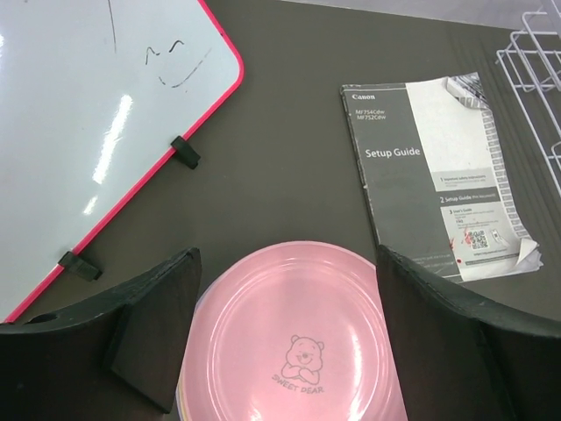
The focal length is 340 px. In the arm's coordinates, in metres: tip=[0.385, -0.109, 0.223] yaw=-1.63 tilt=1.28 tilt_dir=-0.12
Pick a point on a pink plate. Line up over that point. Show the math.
Pink plate: pixel (289, 344)
Spot straight below the gripper: (254, 304)
Gap right in the picture: about 0.033 m
Gap up in the picture: about -0.032 m
Picture right, in the arm's axes = (cos(yaw), sin(yaw)) = (cos(-1.63), sin(-1.63)) = (-0.059, -0.998)
Picture up, in the arm's axes = (-sin(yaw), cos(yaw)) = (0.998, -0.059)
Move = gap right * picture right + gap up * picture up = 0.033 * (-0.059, -0.998) + (-0.032) * (0.998, -0.059) = (-0.034, -0.031) m
Target = tip + move = (0.385, -0.109) + (-0.034, -0.031) = (0.351, -0.140) m
Distance to move = sqrt((-0.034)^2 + (-0.031)^2) = 0.046 m
Lined up before the move (within 0.02 m)? 0.046 >= 0.02, so no
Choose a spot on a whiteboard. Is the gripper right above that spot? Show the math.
Whiteboard: pixel (106, 79)
Spot straight below the gripper: (254, 304)
Gap right in the picture: about -0.141 m
Gap up in the picture: about 0.182 m
Picture right, in the arm's axes = (cos(yaw), sin(yaw)) = (cos(-1.63), sin(-1.63)) = (-0.059, -0.998)
Picture up, in the arm's axes = (-sin(yaw), cos(yaw)) = (0.998, -0.059)
Move = gap right * picture right + gap up * picture up = -0.141 * (-0.059, -0.998) + 0.182 * (0.998, -0.059) = (0.190, 0.130) m
Target = tip + move = (0.385, -0.109) + (0.190, 0.130) = (0.575, 0.021) m
Distance to move = sqrt(0.190^2 + 0.130^2) = 0.230 m
Lined up (within 0.02 m)? 0.230 >= 0.02, so no
